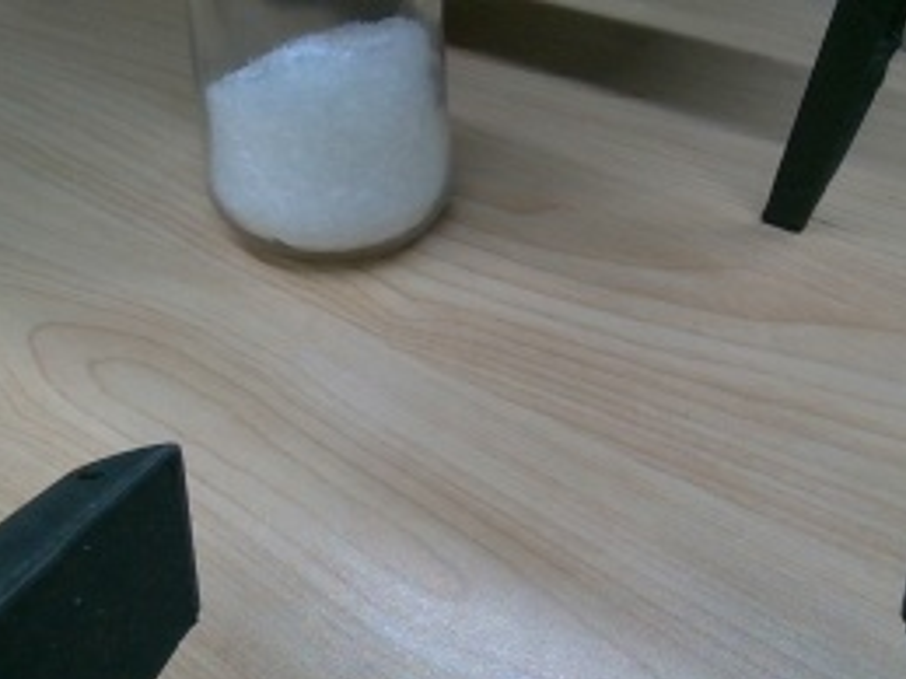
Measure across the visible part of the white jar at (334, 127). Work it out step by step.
Real size ≈ 5.4 cm
Edge pixels: (208, 127), (449, 127)
Apparent size = 449 - 208 = 241 px
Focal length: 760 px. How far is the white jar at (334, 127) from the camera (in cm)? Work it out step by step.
Distance = focal length · real size / apparent size = 760 · 5.4 / 241 = 17.0 cm
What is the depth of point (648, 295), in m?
0.18
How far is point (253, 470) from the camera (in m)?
0.14
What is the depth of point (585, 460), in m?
0.15
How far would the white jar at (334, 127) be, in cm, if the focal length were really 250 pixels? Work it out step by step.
Distance = focal length · real size / apparent size = 250 · 5.4 / 241 = 5.6 cm
